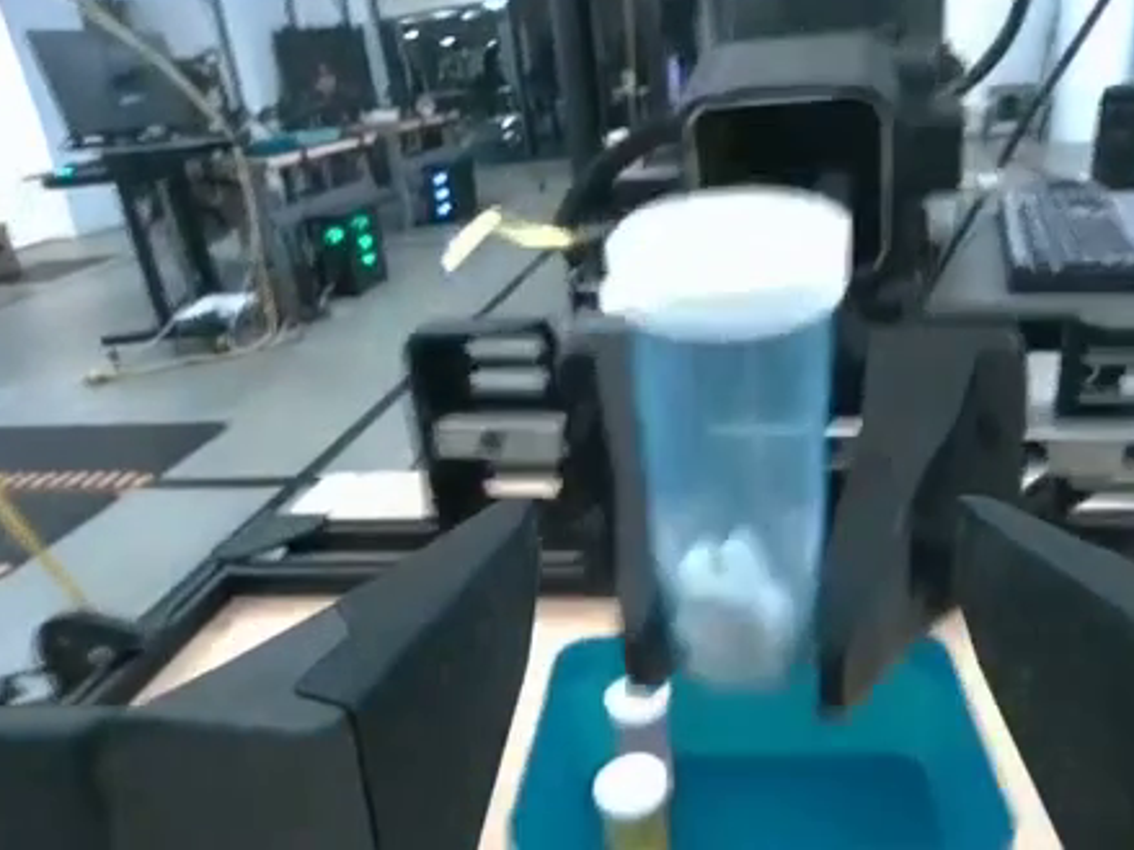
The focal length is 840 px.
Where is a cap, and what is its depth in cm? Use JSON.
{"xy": [634, 781], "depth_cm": 32.9}
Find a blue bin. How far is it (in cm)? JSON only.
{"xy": [869, 781], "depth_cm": 39.4}
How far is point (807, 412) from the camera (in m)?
0.096
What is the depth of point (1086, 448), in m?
0.174
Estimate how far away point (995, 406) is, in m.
0.161
